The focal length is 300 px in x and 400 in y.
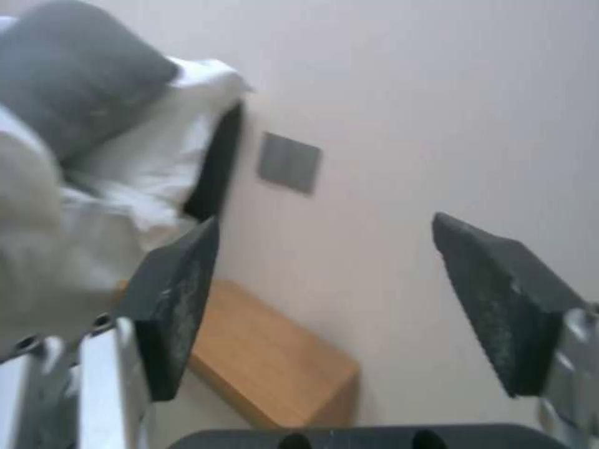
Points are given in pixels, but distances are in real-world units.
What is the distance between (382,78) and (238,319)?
528mm

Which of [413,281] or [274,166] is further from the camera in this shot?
[274,166]

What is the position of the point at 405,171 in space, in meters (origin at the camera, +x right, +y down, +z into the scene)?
(0.233, -0.089, 0.672)

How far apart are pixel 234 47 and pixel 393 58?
0.465 m

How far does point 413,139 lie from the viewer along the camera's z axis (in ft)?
2.201

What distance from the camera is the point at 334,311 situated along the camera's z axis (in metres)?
0.718

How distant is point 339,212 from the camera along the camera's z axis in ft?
2.396

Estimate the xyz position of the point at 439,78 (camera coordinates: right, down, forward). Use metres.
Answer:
(0.301, -0.239, 0.655)

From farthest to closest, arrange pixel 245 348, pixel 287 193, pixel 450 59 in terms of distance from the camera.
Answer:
pixel 287 193 > pixel 450 59 > pixel 245 348

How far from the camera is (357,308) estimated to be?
696 millimetres

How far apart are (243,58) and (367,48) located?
36.4 centimetres

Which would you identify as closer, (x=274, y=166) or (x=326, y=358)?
(x=326, y=358)

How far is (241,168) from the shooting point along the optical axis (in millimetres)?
861

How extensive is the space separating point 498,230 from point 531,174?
9.7 cm

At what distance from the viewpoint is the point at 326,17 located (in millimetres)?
781

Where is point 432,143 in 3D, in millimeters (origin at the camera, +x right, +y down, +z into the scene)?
(283, -133, 653)

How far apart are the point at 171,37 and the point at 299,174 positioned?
608 mm

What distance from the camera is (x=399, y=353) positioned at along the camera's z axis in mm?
651

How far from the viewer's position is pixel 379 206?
2.271 feet

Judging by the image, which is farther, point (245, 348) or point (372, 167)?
point (372, 167)

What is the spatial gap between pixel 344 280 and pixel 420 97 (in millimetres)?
355

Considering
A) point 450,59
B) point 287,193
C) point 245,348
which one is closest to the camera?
point 245,348

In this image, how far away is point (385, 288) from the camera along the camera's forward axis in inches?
26.48
